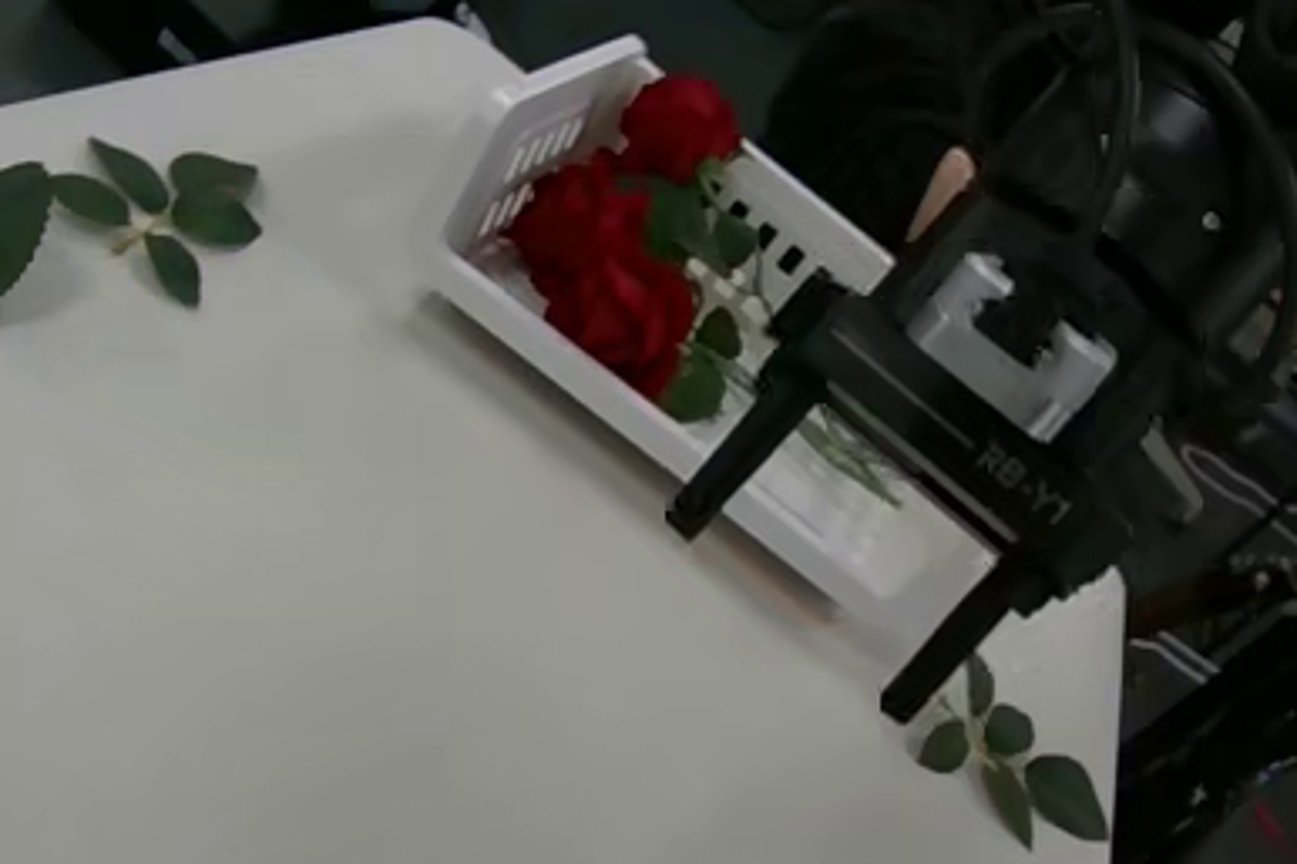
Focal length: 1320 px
### Planning a pinch grasp on the red rose at x=677, y=129: how wide is it?
2.9 inches

